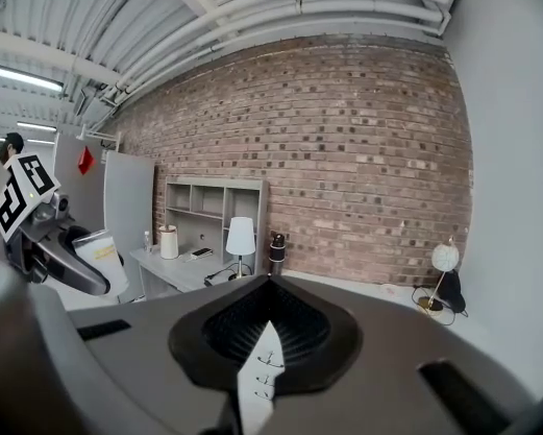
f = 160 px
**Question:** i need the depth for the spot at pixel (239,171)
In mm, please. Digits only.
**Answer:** 1081

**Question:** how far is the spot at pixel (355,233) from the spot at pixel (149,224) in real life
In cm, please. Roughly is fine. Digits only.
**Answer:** 184

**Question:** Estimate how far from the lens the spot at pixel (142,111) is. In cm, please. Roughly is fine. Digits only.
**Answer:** 150

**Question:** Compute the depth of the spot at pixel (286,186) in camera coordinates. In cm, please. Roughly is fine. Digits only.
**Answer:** 98

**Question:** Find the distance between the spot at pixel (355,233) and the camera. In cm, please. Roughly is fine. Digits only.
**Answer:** 87

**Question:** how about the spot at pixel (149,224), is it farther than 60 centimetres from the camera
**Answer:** Yes.

